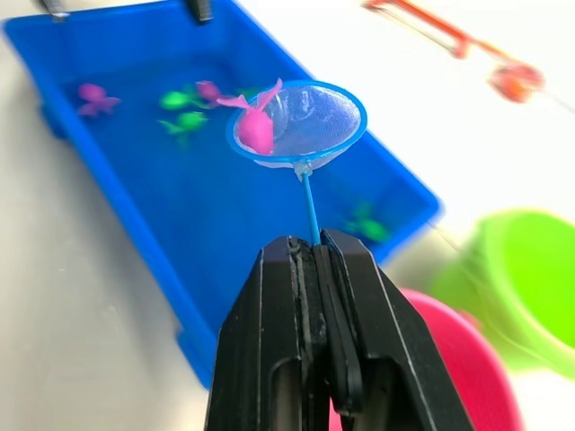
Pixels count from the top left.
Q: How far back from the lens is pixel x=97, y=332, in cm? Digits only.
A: 22
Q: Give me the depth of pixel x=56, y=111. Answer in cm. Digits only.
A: 23
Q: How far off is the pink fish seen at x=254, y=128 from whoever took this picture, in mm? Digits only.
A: 190
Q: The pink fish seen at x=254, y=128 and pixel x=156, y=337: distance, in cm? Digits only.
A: 15
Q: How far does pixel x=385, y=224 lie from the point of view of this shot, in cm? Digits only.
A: 28
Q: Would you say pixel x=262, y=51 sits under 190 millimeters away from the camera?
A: No
